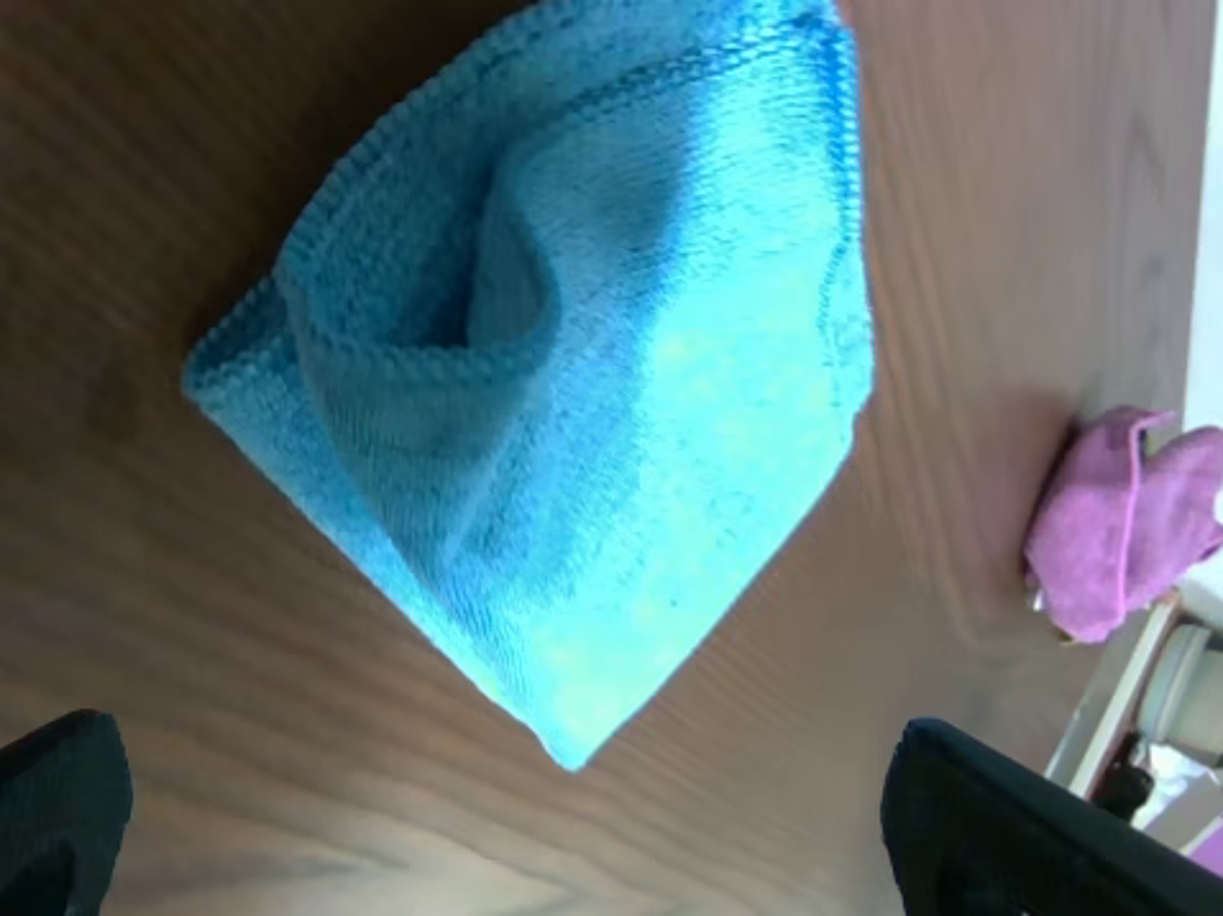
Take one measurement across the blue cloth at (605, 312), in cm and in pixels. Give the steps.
Physical span: about 12.3 cm
Edge pixels: (362, 569), (853, 51)
Apparent span = sqrt((853 - 362)^2 + (569 - 51)^2) = 714 px
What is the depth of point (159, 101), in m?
0.120
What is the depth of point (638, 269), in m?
0.155
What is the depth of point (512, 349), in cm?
11.6
